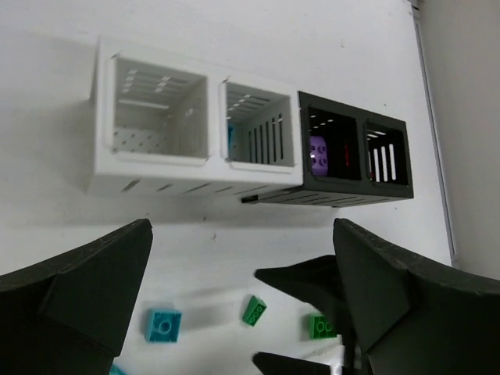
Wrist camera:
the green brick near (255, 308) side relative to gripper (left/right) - right
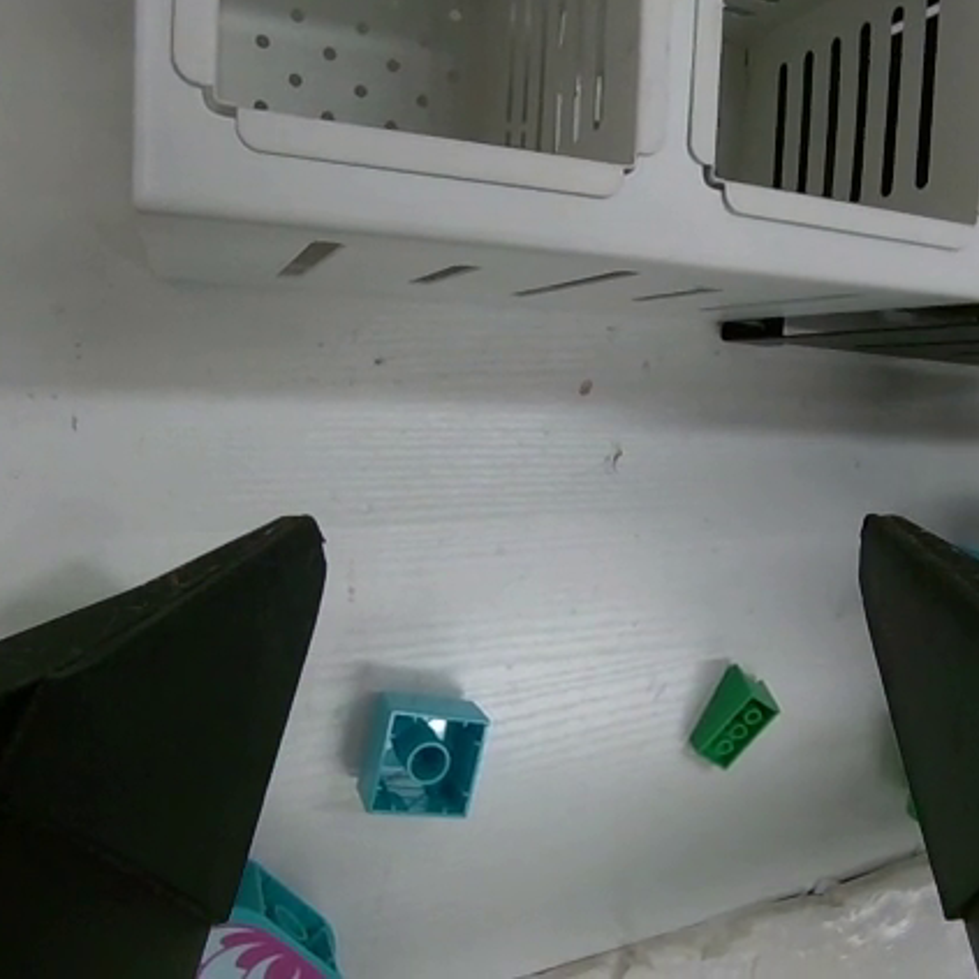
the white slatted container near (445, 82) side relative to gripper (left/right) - left
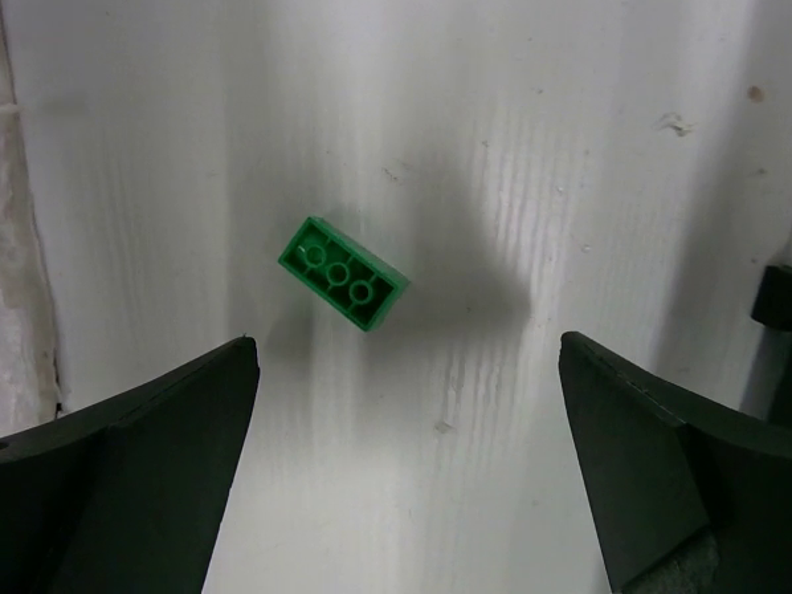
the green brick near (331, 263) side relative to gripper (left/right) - left
